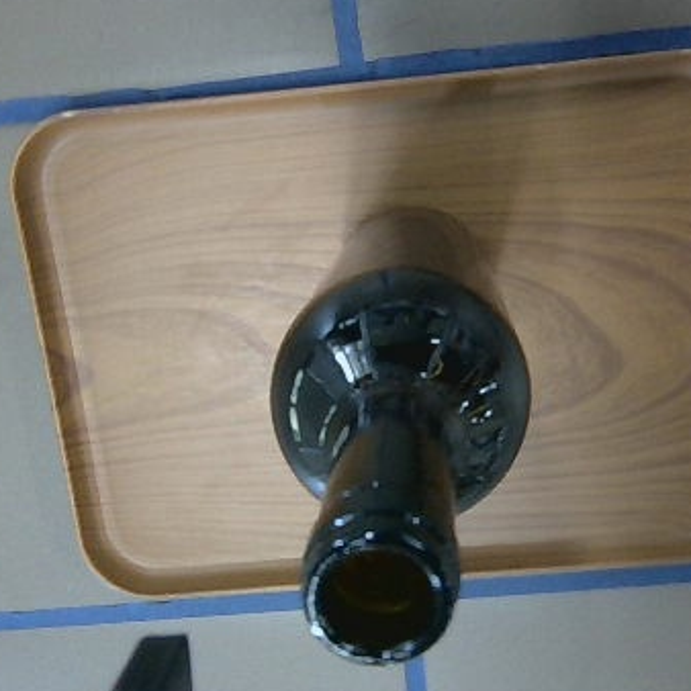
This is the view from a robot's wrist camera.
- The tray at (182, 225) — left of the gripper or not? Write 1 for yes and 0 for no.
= 1
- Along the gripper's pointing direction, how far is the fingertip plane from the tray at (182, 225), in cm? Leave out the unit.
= 25.1
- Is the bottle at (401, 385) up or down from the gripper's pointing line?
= up
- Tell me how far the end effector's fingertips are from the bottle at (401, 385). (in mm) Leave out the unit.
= 81
